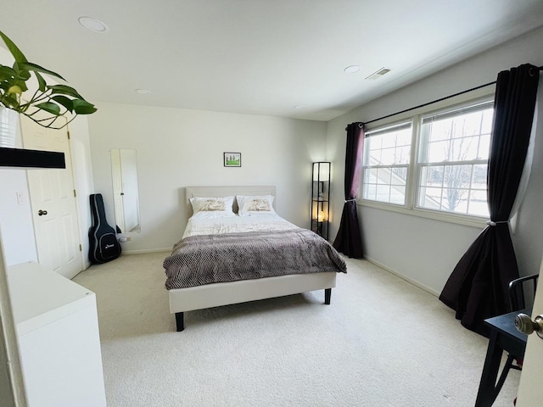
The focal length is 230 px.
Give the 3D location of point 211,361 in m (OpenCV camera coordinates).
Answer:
(-0.44, 1.17, 1.68)

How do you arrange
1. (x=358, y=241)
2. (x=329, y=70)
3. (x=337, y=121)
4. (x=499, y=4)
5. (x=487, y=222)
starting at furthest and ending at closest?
(x=337, y=121), (x=358, y=241), (x=329, y=70), (x=487, y=222), (x=499, y=4)

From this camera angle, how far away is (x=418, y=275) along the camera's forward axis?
280 cm

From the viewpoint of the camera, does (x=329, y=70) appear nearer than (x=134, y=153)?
Yes

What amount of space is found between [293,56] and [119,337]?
299cm

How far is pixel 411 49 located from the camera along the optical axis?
207cm

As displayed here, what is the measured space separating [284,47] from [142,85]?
1.94 meters

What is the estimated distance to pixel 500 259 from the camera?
1904 millimetres

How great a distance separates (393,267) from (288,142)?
2.86 metres

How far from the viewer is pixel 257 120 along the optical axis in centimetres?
431

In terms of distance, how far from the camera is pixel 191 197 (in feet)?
13.3

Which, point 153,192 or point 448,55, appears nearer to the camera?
point 448,55

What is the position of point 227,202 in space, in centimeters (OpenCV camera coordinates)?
(-77, -2, 401)

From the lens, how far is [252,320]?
7.06ft

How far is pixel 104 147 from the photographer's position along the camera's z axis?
144 inches

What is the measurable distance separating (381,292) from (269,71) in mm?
2845

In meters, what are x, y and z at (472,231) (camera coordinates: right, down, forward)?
(1.98, 0.28, 2.24)

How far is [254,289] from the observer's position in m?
2.18

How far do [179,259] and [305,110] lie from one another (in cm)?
325

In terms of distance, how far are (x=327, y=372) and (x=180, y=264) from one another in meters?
1.41

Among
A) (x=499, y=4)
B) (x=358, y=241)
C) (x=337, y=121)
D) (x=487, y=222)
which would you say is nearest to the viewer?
(x=499, y=4)

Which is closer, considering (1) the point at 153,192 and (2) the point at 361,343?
(2) the point at 361,343

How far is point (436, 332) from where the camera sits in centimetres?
199
